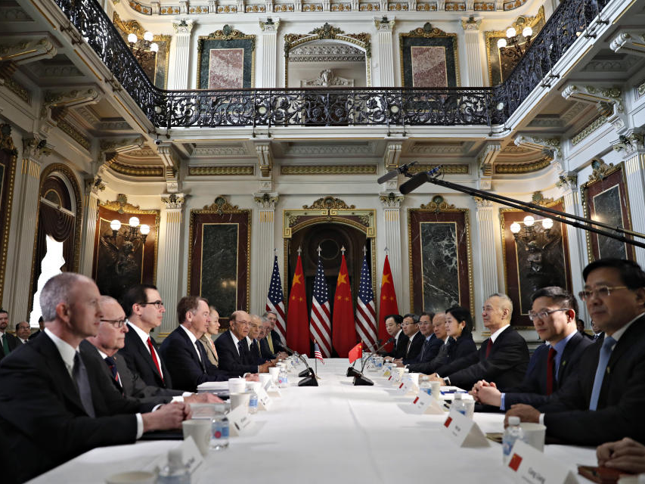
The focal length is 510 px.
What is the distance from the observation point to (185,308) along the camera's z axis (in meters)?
4.15

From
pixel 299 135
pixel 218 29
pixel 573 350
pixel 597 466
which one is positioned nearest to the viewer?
pixel 597 466

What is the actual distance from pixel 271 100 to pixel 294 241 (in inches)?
111

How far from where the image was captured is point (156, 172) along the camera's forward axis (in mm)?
9626

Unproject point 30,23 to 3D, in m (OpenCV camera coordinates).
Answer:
(-3.07, -2.30, 5.33)

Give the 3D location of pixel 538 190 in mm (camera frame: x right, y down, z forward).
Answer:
(3969, -951, 9399)

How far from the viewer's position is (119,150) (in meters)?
8.50

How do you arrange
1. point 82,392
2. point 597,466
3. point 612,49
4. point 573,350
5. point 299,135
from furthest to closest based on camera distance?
point 299,135
point 612,49
point 573,350
point 82,392
point 597,466

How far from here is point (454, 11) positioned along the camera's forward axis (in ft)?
34.1

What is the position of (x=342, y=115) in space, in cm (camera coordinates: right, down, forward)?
(35, -227, 914)

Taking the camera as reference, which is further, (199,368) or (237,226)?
(237,226)

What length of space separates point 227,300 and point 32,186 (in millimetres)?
3751

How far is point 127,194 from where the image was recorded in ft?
31.3

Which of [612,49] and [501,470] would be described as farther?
[612,49]

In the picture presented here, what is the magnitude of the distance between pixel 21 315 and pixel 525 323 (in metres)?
7.86

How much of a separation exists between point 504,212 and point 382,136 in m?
2.78

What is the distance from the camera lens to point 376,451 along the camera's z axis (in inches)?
64.5

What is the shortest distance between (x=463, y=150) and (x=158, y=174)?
574 cm

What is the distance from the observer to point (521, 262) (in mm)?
9239

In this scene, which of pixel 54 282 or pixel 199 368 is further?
pixel 199 368

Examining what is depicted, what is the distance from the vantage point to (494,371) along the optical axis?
12.0 ft

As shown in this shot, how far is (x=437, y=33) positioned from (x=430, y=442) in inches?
396

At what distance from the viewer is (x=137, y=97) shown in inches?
322
